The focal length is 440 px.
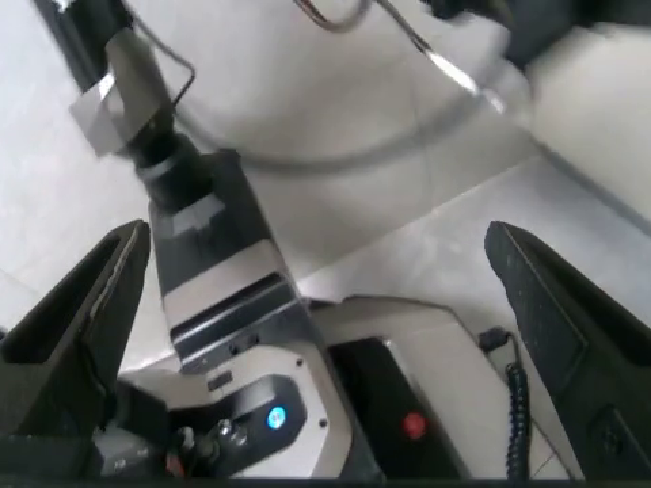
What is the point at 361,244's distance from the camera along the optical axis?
105.5 centimetres

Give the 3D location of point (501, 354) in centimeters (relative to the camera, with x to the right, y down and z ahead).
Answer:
(30.6, 19.5, 80.7)

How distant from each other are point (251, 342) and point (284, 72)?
0.433 meters

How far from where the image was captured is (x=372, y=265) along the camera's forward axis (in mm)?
1036

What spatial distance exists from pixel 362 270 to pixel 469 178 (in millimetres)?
314

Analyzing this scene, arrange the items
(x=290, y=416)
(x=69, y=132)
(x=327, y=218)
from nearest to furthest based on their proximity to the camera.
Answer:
(x=290, y=416) → (x=69, y=132) → (x=327, y=218)

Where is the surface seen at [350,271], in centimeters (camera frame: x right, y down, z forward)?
(5.5, 6.6, 105.5)

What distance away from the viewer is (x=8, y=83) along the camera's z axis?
61.1cm

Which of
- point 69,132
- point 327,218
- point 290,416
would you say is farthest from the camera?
point 327,218

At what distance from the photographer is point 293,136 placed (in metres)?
0.796

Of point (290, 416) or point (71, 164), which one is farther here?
point (71, 164)

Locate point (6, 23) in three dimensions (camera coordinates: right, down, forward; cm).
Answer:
(-43.5, -30.1, 56.2)

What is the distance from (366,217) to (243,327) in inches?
20.53

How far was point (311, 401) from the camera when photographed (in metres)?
0.469

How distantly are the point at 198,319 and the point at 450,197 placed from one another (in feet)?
2.270

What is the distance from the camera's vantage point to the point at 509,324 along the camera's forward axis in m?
0.839

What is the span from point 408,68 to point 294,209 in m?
0.342

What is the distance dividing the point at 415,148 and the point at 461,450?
55.3 centimetres

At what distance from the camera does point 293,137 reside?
0.798 meters

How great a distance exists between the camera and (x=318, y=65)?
718 millimetres

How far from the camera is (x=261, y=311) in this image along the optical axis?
0.536 meters

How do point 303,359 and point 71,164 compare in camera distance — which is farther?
point 71,164
